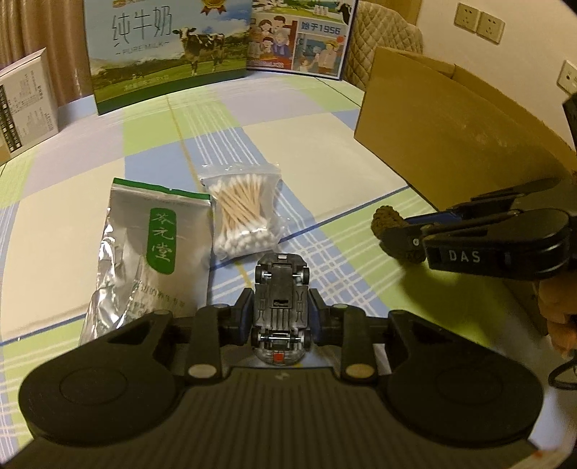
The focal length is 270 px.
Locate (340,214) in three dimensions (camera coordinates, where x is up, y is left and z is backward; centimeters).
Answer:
(1.3, -5.2, -23.5)

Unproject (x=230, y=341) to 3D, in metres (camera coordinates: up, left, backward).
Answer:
(-0.044, 0.020, -0.098)

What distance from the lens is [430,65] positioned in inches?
11.20

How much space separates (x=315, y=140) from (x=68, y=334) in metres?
0.318

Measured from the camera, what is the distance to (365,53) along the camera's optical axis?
0.578 meters

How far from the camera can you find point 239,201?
20.4 centimetres

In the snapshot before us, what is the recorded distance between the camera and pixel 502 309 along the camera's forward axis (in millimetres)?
181

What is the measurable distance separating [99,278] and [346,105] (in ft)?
1.385

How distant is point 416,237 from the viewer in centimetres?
17.0

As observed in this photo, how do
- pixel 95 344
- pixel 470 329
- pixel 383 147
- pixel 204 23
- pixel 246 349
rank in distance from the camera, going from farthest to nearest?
pixel 204 23, pixel 383 147, pixel 470 329, pixel 246 349, pixel 95 344

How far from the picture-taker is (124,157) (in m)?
0.258

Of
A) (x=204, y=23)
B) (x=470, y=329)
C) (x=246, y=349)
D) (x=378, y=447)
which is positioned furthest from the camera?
(x=204, y=23)

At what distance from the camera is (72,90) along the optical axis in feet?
2.739

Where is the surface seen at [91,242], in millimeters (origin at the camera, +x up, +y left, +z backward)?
(-11, 157, -183)

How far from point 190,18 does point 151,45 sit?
0.238ft

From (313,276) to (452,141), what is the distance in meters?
0.181

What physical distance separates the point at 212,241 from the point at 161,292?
6.1 centimetres

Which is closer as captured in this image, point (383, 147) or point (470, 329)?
point (470, 329)

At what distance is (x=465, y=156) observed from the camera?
20.0 centimetres

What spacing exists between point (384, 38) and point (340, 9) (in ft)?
0.961

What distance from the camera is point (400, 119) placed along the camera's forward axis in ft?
0.833

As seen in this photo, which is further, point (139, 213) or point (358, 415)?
point (139, 213)

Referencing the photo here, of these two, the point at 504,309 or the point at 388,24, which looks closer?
the point at 504,309
